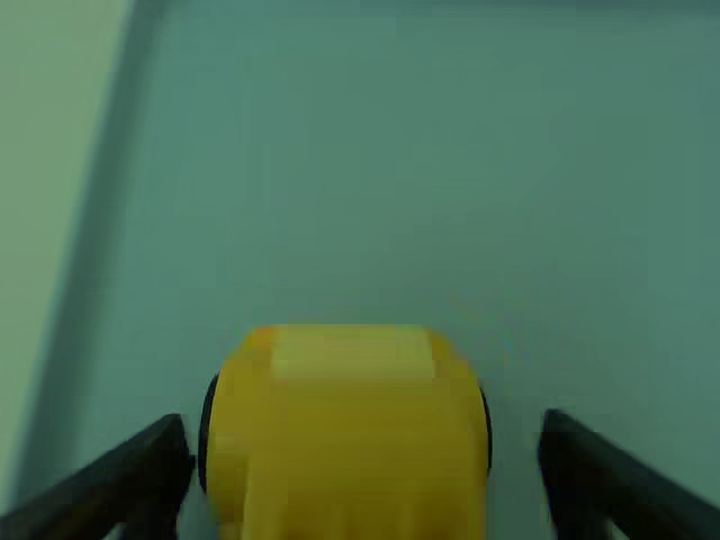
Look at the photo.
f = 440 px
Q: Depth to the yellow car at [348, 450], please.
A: The yellow car at [348, 450] lies at roughly 0.069 m from the camera.
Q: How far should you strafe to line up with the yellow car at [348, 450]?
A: Measured sideways from the fingers, the position of the yellow car at [348, 450] is 0.003 m left.
